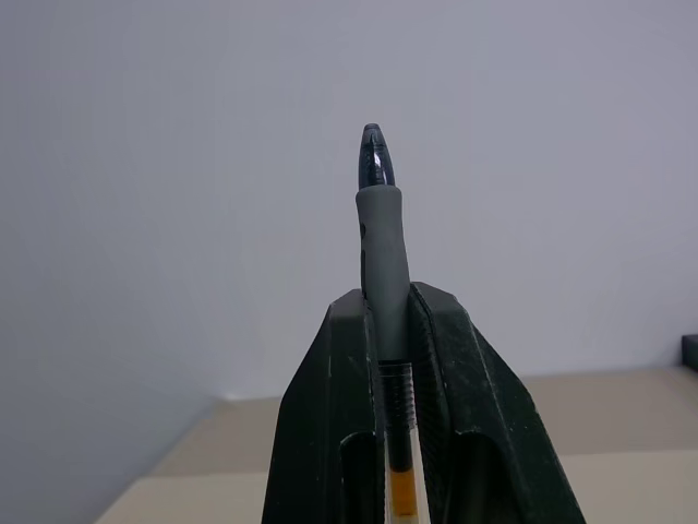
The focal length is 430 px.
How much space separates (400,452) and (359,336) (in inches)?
1.38

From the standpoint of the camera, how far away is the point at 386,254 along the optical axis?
95mm

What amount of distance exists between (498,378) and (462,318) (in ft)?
0.043

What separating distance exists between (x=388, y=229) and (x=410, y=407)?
3.9 cm

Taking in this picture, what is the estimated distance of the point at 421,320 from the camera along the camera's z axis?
0.254 feet

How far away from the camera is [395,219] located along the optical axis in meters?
0.099

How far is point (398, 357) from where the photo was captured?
8.8 centimetres

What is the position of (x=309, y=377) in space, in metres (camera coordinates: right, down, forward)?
(-0.007, 0.018, 0.067)

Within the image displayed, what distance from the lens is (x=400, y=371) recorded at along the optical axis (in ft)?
0.292

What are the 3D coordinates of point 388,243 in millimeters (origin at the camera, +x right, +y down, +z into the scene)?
(8, -5, 95)

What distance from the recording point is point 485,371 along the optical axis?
2.57 inches

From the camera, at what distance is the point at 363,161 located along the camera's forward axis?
4.19 inches

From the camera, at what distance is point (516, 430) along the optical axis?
0.191 ft

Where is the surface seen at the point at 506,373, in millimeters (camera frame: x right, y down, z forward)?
(24, 17, 66)

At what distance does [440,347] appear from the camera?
6.9 centimetres

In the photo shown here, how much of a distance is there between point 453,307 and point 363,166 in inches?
1.78

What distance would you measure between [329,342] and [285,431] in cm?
1.7
